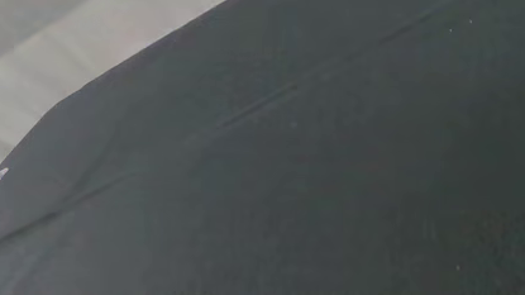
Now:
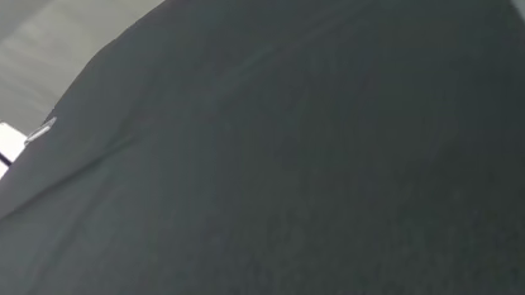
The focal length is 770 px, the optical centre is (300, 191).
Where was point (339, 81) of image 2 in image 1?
[320, 143]
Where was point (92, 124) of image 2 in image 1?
[48, 177]
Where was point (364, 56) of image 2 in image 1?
[347, 119]
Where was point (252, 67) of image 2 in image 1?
[225, 126]
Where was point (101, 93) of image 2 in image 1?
[59, 145]
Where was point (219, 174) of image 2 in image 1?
[189, 233]
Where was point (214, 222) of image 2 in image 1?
[183, 284]
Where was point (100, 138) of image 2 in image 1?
[56, 191]
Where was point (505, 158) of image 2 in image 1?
[508, 229]
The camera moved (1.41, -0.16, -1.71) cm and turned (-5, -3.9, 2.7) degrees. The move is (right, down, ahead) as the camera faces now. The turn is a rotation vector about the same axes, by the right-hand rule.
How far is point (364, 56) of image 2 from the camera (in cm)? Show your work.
Same point in image 1: (347, 119)
Lens distortion: small
With the camera's turn undone = (347, 119) rotated by (5, 3.9, -2.7) degrees = (396, 46)
Shift in x = 396 - 364 = 32 px
Pixels from centre = 396 - 300 = 96 px
Depth = (focal length × move right - pixels from centre × move ahead) / shift = (770 × 1.41 - 96 × (-1.71)) / 32 = (1085.7 - (-164.16)) / 32 = 1249.86 / 32 = 39.1 cm
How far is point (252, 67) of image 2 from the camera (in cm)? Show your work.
Same point in image 1: (225, 126)
Lens distortion: small
With the camera's turn undone = (225, 126) rotated by (5, 3.9, -2.7) degrees = (273, 61)
Shift in x = 273 - 252 = 21 px
Pixels from centre = 273 - 300 = -27 px
Depth = (focal length × move right - pixels from centre × move ahead) / shift = (770 × 1.41 - (-27) × (-1.71)) / 21 = (1085.7 - 46.17) / 21 = 1039.53 / 21 = 49.5 cm
